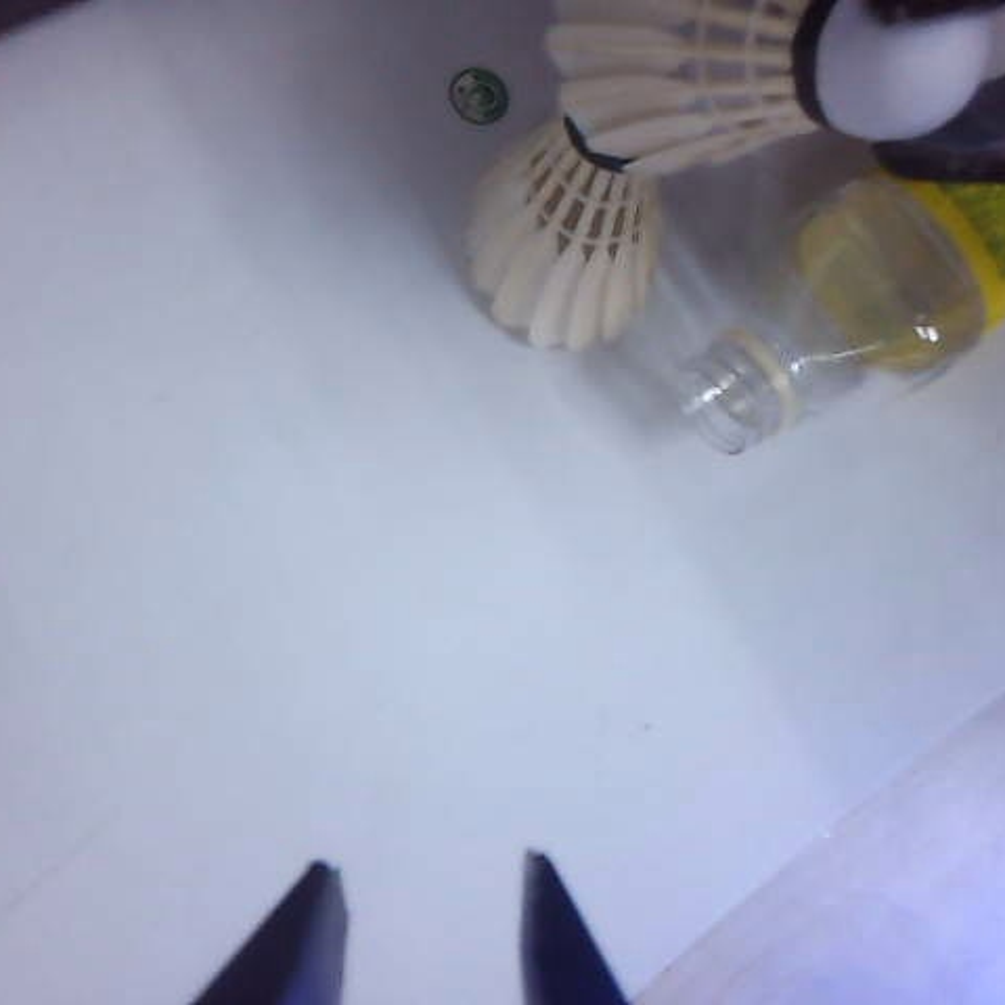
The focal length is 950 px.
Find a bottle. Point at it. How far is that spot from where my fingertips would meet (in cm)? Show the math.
Where the fingertips would meet: pixel (435, 886), depth ≈ 9.5 cm
Bottle: pixel (895, 273), depth ≈ 25.2 cm
Ahead = object depth - fingertip depth = 25.2 - 9.5 = 15.7 cm
Right of the fingertips ≈ 10.6 cm
Down from the fingertips ≈ -9.9 cm
Straight-line distance = √(ahead² + right² + down²) = √(15.7² + 10.6² + (-9.9)²) = 21.4 cm
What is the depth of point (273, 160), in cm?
27.9
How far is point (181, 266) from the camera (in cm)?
26.9
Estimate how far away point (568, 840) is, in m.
0.258
